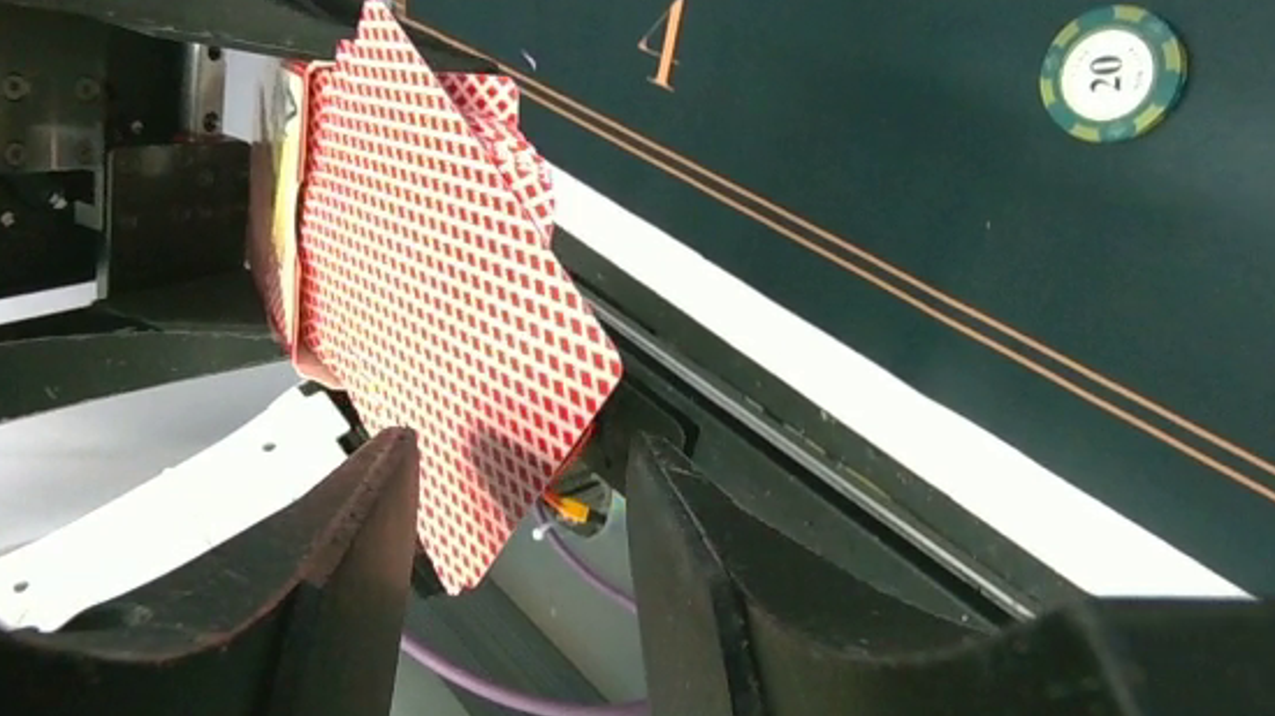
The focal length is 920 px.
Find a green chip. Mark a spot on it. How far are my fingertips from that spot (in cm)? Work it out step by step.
Where the fingertips would meet: pixel (521, 448), depth ~ 14.9 cm
Green chip: pixel (1113, 70), depth ~ 27.5 cm
Ahead = object depth - fingertip depth = 27.5 - 14.9 = 12.6 cm
Right of the fingertips ~ 17.7 cm
Down from the fingertips ~ -9.8 cm
Distance = sqrt(ahead**2 + right**2 + down**2) = sqrt(12.6**2 + 17.7**2 + (-9.8)**2) = 23.8 cm
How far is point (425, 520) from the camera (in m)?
0.17
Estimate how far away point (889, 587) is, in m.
0.39
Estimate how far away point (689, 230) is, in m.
0.45
